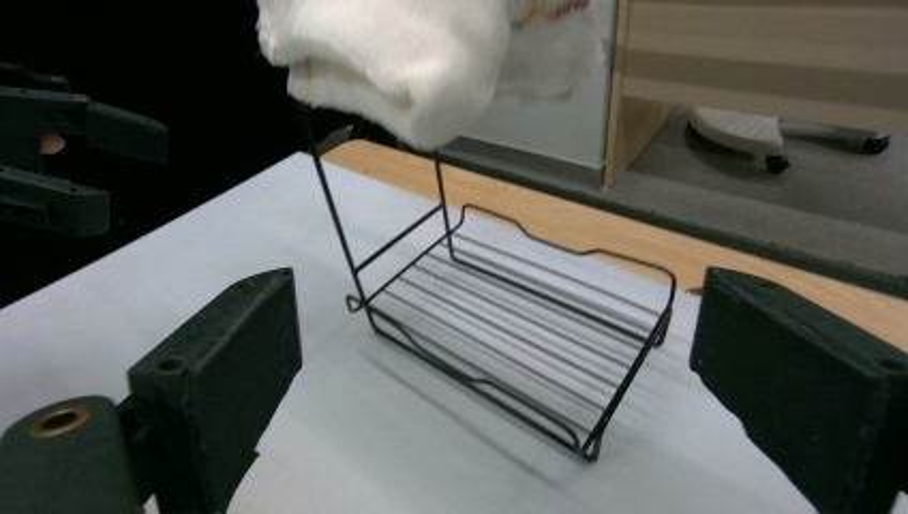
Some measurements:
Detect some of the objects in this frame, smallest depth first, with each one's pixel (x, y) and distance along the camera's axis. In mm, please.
- white towel: [555, 46]; 163 mm
- black wire rack: [560, 352]; 349 mm
- office chair: [752, 133]; 1541 mm

